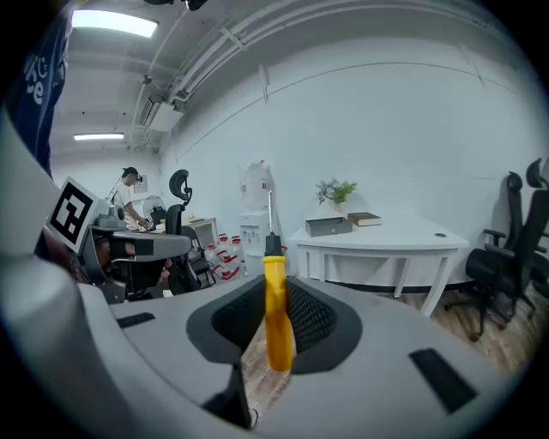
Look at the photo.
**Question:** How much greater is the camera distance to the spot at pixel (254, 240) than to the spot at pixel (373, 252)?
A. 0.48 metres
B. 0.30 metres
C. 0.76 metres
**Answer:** C

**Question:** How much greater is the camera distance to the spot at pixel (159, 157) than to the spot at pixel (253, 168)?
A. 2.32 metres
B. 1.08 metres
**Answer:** A

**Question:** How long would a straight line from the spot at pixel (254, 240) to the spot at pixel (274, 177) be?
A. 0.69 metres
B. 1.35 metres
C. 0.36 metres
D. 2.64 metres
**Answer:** A

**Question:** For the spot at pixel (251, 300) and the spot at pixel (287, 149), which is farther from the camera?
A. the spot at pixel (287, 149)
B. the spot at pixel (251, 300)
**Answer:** A

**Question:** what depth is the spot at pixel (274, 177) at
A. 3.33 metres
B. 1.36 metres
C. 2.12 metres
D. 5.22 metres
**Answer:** B

